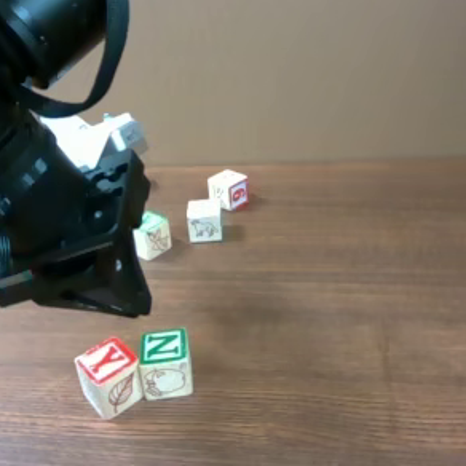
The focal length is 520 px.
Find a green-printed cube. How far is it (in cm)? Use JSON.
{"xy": [166, 369], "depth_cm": 31.8}
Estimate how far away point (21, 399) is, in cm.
33.3
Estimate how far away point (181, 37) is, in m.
0.593
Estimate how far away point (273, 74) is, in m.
0.602
